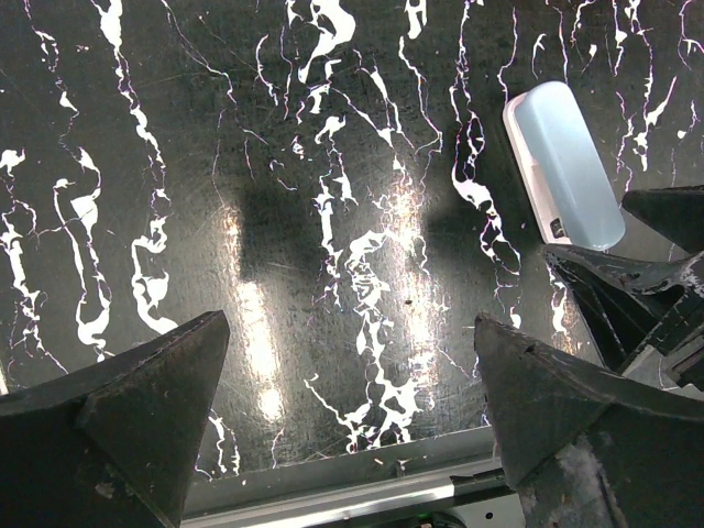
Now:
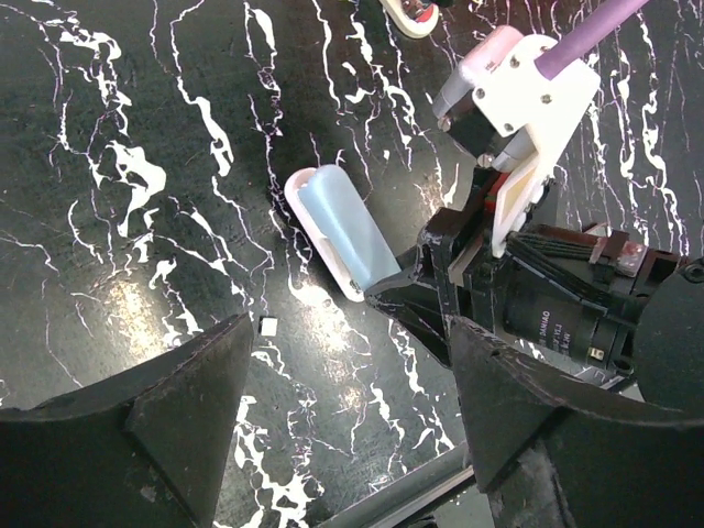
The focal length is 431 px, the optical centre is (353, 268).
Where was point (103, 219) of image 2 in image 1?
[287, 59]
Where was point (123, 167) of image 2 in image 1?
[317, 9]
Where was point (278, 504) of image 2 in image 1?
[387, 404]
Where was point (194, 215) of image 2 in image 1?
[373, 74]
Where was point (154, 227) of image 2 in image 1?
[332, 79]
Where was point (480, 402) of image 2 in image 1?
on the gripper
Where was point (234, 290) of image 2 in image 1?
[396, 166]
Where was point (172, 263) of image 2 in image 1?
[341, 121]
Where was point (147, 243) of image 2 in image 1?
[323, 94]
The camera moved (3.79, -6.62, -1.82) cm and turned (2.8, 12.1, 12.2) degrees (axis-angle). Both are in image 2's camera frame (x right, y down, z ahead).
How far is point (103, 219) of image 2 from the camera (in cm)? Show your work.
In image 1: (287, 59)
Lens distortion: small
Without the rotation = (287, 59) rotated by (-2.8, -12.1, -12.2) degrees = (149, 101)
Shift in y = 101 - 219 = -118 px
Pixels from centre = 101 - 268 = -167 px
Depth = (focal length × move down - pixels from centre × move ahead) / shift = (431 × (-6.62) - (-167) × (-1.82)) / (-118) = (-2853.22 - 303.94) / (-118) = -3157.16 / (-118) = 26.8 cm
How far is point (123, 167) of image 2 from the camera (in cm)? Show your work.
In image 1: (317, 9)
Lens distortion: small
Without the rotation = (317, 9) rotated by (-2.8, -12.1, -12.2) degrees = (171, 47)
Shift in y = 47 - 167 = -120 px
Pixels from centre = 47 - 268 = -221 px
Depth = (focal length × move down - pixels from centre × move ahead) / shift = (431 × (-6.62) - (-221) × (-1.82)) / (-120) = (-2853.22 - 402.22) / (-120) = -3255.44 / (-120) = 27.1 cm
